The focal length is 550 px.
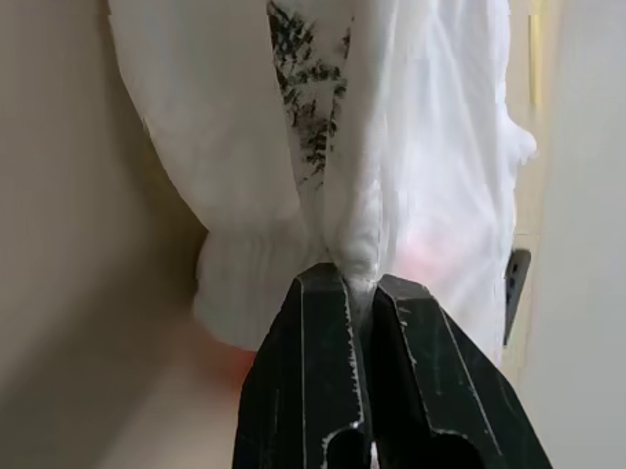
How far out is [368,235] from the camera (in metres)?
0.08

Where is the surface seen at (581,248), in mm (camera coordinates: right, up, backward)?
(302, -16, -609)

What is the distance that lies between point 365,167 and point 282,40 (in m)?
0.02

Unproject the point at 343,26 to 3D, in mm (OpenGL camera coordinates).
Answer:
(4, 26, -70)

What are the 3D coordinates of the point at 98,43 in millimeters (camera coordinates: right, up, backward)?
(-38, 34, -97)

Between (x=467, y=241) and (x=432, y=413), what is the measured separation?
107 millimetres

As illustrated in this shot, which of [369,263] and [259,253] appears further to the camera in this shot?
[259,253]

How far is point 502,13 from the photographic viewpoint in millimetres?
180

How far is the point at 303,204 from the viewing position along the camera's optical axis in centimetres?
8.2

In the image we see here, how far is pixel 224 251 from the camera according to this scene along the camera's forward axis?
4.52 inches

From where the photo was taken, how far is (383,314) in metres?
0.07

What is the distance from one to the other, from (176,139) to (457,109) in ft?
0.29

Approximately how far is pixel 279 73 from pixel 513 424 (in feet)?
0.18

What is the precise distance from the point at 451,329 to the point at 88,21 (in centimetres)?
8.0

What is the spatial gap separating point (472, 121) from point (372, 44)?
105 mm

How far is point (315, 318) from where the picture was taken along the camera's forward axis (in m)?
0.07

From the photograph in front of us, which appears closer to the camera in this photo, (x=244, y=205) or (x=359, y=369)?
(x=359, y=369)

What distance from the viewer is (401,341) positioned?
0.07m

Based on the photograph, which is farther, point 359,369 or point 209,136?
point 209,136

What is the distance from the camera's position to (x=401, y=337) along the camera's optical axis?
6.9 centimetres

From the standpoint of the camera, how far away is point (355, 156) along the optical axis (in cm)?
7.3
